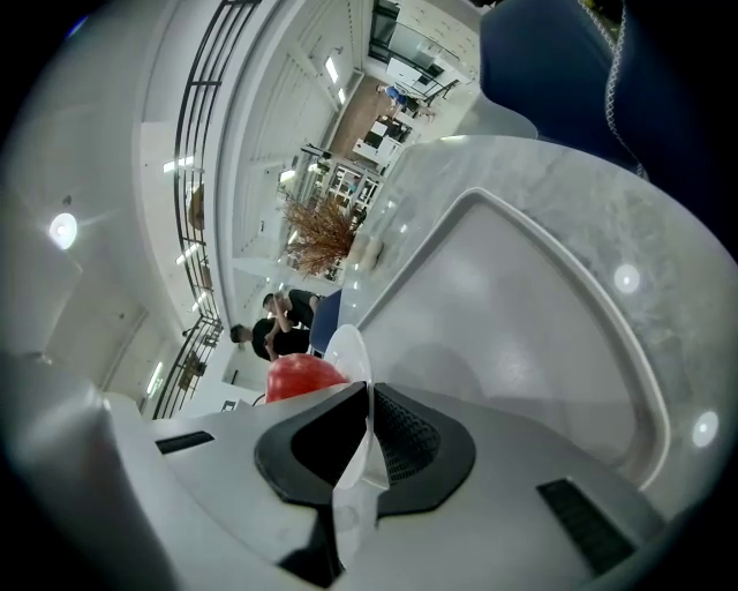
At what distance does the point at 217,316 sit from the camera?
150.34 inches

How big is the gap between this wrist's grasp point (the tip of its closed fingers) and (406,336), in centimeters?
8.2

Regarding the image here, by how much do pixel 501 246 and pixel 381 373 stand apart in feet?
0.576

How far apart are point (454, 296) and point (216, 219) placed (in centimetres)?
317.0

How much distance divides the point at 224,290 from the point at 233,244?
1.073 m

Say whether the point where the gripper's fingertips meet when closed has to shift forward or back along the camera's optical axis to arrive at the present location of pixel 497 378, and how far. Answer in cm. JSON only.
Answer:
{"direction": "back", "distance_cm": 2.5}

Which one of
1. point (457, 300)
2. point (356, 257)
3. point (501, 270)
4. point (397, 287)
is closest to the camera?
point (501, 270)

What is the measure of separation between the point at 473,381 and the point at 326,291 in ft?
10.341

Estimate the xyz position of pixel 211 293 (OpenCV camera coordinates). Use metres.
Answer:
(-3.756, -0.149, 3.274)

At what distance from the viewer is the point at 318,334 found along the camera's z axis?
73.6 cm

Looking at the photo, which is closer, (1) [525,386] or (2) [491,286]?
(1) [525,386]

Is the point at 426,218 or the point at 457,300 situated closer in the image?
the point at 457,300

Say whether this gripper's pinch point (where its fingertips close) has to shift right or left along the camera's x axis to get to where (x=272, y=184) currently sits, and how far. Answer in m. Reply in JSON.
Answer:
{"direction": "left", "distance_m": 2.046}

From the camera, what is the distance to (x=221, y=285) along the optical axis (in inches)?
110.01

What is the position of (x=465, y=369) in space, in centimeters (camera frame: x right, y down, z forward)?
(6.2, 4.6, 10.2)

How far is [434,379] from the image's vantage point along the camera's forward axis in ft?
0.409

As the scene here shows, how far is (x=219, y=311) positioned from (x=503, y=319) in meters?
4.693

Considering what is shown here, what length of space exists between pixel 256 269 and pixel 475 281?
331.0cm

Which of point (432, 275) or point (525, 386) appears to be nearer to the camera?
point (525, 386)

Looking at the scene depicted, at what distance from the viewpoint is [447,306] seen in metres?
0.133

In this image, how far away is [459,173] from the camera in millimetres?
173

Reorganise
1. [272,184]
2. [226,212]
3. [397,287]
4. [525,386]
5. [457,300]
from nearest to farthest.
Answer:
[525,386] < [457,300] < [397,287] < [226,212] < [272,184]

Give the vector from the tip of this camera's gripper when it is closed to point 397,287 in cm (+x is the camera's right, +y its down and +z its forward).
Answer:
(3.9, -6.8, 10.4)

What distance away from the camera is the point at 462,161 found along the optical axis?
170 mm

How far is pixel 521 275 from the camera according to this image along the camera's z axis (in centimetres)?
8.1

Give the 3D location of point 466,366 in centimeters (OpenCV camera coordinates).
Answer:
(6.3, 4.4, 10.3)

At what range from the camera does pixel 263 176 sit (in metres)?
2.617
